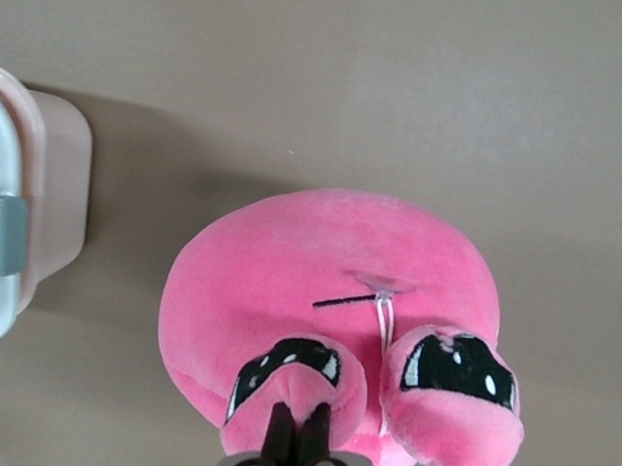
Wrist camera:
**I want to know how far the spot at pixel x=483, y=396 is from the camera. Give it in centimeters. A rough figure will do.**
It's about 16cm away.

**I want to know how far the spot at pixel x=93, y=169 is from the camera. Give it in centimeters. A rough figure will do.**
It's about 57cm away.

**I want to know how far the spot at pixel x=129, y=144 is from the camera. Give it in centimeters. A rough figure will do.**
It's about 56cm away.

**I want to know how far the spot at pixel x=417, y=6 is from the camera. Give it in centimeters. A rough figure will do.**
It's about 50cm away.

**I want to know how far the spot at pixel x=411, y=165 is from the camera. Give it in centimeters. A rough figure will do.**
It's about 53cm away.

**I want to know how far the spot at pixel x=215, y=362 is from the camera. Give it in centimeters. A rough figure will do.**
It's about 21cm away.

